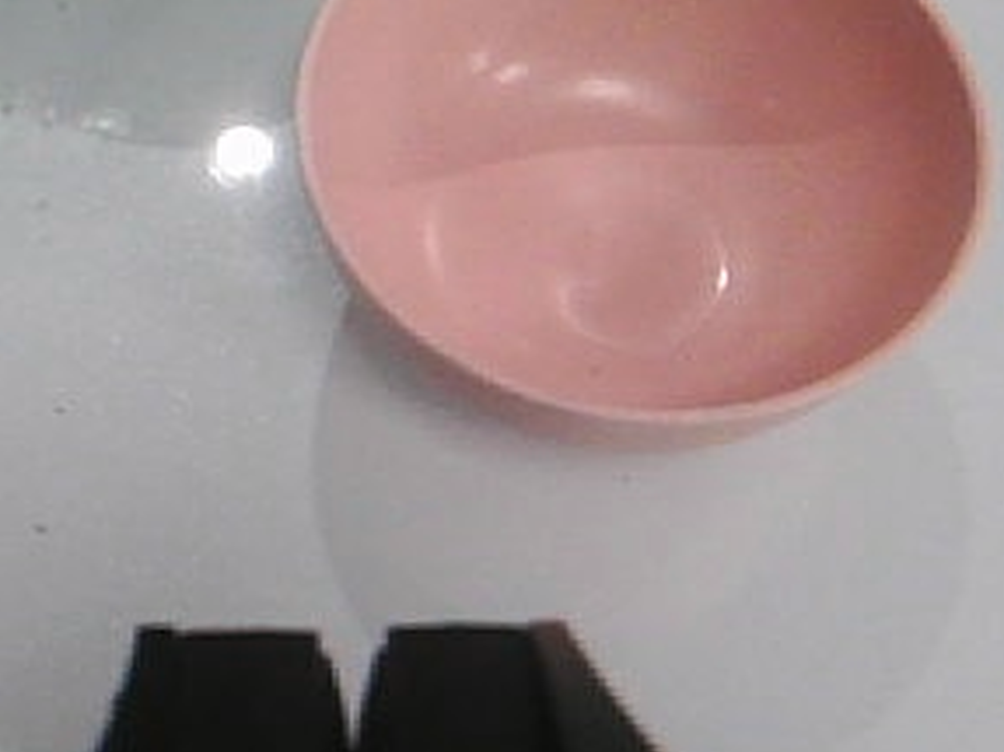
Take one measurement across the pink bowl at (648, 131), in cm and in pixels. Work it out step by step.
Physical span ≈ 13.1 cm
Opposite edges: (298, 98), (982, 183)
Span in the image = √((982 − 298)² + (183 − 98)²) = 689 px
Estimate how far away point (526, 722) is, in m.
0.101
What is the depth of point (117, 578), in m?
0.349
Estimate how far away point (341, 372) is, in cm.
37.2
